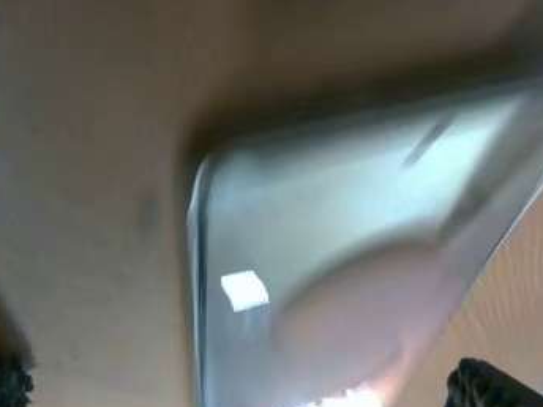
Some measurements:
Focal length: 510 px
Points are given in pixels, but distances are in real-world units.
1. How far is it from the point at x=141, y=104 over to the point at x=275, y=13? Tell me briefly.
Close to 2cm.
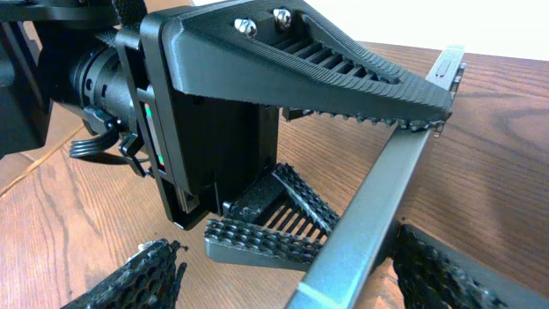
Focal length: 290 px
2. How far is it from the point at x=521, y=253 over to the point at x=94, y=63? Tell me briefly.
Close to 33cm.
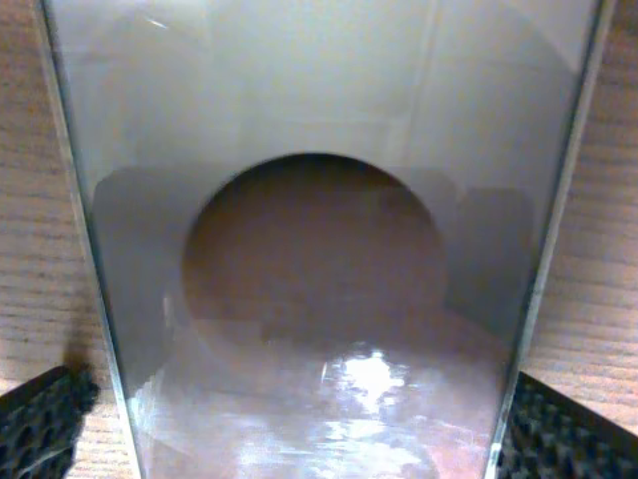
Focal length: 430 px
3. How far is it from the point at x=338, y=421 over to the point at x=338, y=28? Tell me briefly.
Close to 8cm.
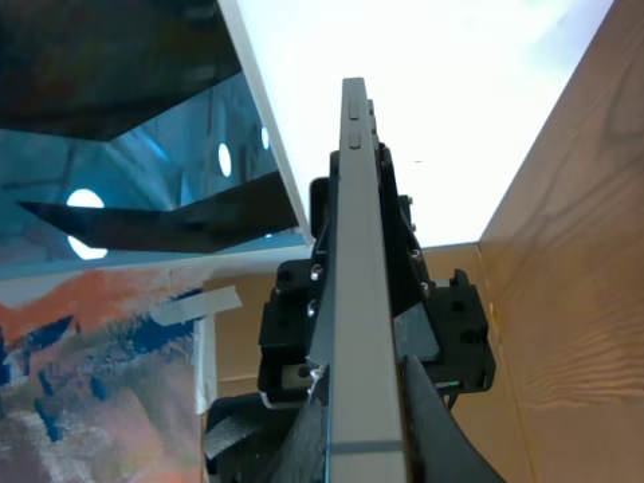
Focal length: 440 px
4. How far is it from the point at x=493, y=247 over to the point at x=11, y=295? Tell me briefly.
Close to 103cm.
